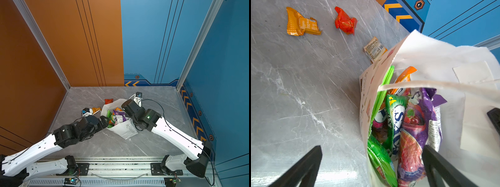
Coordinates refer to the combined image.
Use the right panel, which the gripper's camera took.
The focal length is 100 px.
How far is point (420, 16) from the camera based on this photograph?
55.2 centimetres

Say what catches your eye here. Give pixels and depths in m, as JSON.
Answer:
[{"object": "red packet", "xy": [346, 22], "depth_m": 0.333}, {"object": "orange packet", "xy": [299, 24], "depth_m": 0.272}]

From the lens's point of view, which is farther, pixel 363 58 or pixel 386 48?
pixel 386 48

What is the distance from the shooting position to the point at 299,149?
0.801 ft

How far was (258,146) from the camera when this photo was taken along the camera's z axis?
0.207 meters

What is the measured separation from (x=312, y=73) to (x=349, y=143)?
217mm

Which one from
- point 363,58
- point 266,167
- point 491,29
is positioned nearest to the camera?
point 266,167

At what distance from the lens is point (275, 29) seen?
0.823ft

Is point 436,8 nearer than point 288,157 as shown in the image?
No

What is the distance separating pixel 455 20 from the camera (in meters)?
0.550

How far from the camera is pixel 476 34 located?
1.965 feet

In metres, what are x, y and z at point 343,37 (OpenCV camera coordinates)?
(-0.113, -0.183, 0.357)

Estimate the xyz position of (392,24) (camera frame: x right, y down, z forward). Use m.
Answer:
(0.085, -0.333, 0.535)

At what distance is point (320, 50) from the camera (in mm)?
306

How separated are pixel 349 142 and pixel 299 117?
0.148 meters

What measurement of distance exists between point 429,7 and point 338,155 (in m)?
0.696

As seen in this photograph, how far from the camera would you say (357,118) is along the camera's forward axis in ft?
1.115

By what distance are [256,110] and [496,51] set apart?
1.038 meters
